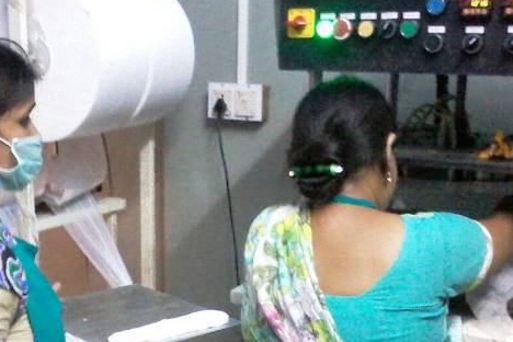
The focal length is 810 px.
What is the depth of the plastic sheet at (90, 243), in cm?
201.4
